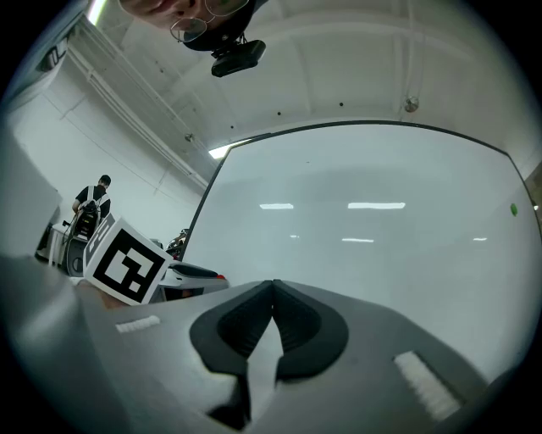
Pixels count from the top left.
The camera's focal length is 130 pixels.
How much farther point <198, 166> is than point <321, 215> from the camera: 249.7 cm.
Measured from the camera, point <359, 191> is 19.3 cm away.
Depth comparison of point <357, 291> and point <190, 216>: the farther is point <190, 216>.
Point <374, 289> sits 13.0 cm from the camera.
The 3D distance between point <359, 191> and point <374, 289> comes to 15.4 cm.
